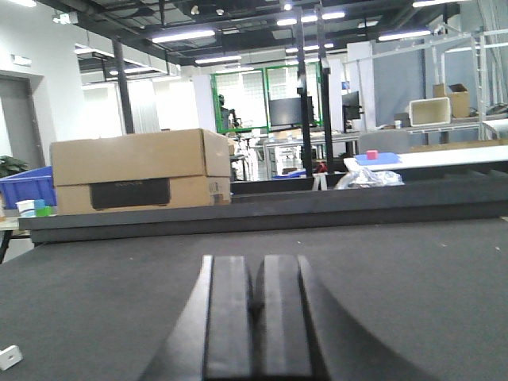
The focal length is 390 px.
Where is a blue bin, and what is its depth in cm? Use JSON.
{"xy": [32, 184], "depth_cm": 177.6}
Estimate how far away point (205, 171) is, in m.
1.07
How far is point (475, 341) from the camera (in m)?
0.48
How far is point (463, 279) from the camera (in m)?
0.64
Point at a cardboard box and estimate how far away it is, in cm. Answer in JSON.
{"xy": [173, 168], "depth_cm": 107.9}
